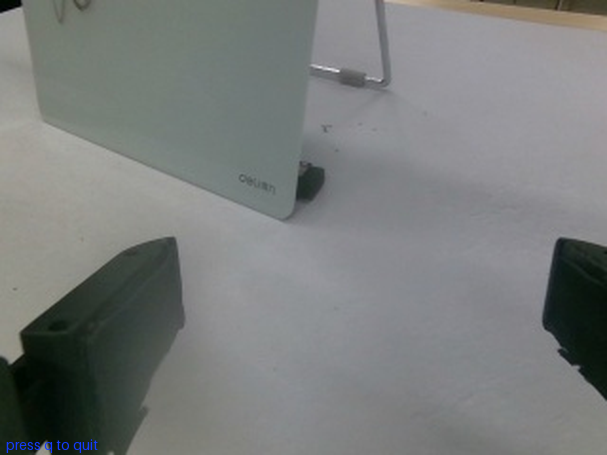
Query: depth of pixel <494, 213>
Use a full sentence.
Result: The estimated depth of pixel <494, 213> from the camera is 18.7 centimeters.
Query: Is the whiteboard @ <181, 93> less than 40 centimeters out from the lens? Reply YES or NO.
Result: YES
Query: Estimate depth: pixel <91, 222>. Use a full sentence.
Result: From the look of it, pixel <91, 222> is 21.1 centimeters from the camera.
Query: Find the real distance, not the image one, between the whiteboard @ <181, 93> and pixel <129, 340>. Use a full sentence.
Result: As the crow flies, the whiteboard @ <181, 93> to pixel <129, 340> is 16.4 centimeters.
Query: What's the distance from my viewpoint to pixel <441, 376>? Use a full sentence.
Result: The estimated depth of pixel <441, 376> from the camera is 13.6 centimeters.
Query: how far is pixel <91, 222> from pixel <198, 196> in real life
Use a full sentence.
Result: Going straight from pixel <198, 196> to pixel <91, 222> covers 5.3 centimeters.
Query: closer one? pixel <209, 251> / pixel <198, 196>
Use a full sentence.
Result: Weighing pixel <209, 251> against pixel <198, 196> for camera distance, the nearer is pixel <209, 251>.
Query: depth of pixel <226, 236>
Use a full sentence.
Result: The distance from the camera to pixel <226, 236> is 19.4 centimeters.
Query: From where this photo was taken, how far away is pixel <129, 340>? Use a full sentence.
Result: Pixel <129, 340> sits 7.2 centimeters from the camera.
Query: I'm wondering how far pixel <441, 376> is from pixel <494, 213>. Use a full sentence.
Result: The actual distance between pixel <494, 213> and pixel <441, 376> is close to 8.7 centimeters.
